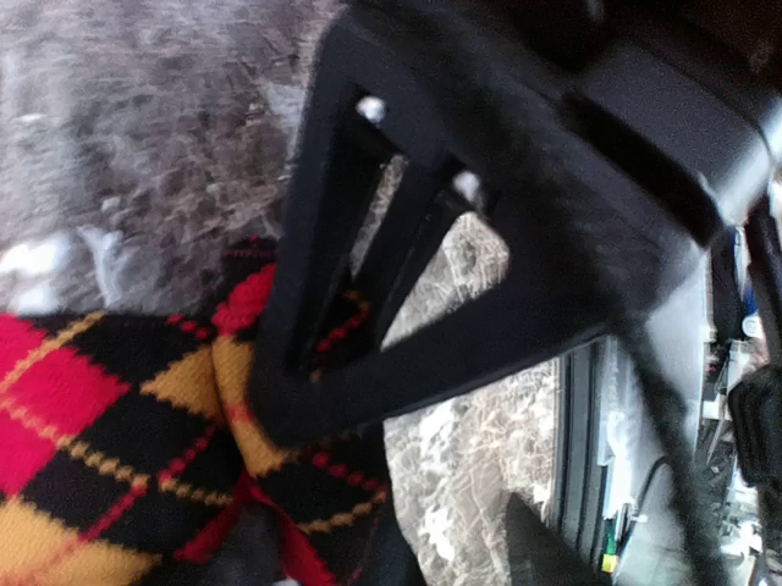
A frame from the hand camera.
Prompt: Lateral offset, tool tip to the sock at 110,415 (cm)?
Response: 5.5 to the left

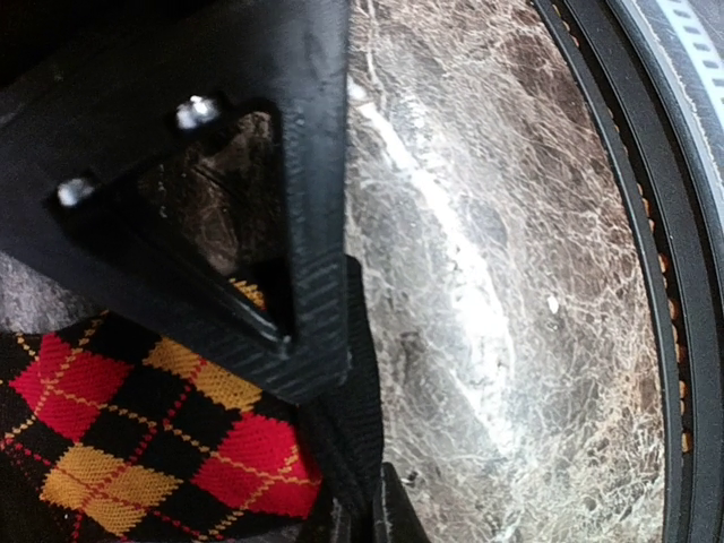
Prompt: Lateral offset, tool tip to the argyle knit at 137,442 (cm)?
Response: 6.6 to the left

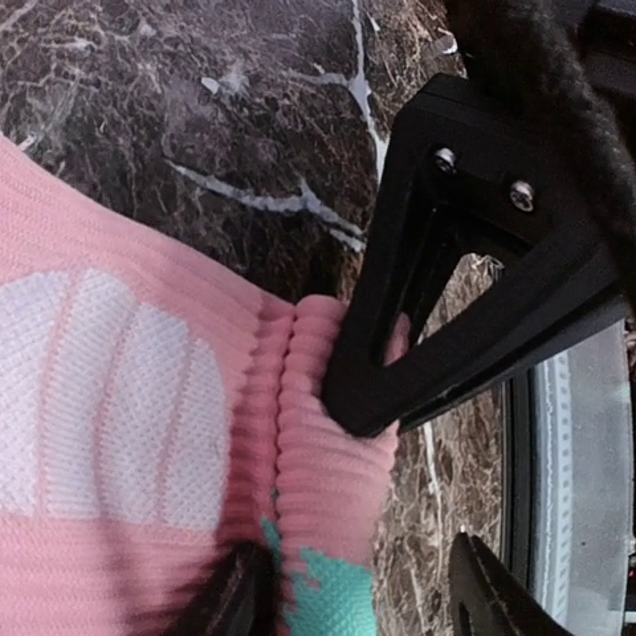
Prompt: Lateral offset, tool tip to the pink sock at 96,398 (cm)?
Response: 4.7 to the left

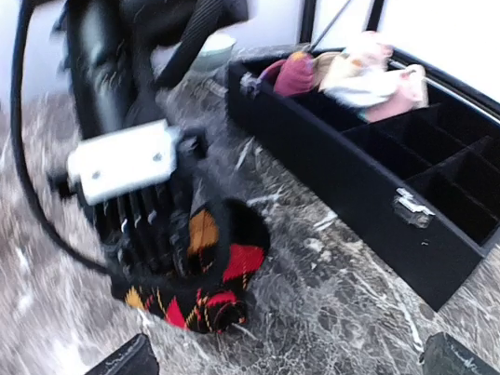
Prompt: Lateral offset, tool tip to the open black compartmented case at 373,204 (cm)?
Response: 6.7 to the right

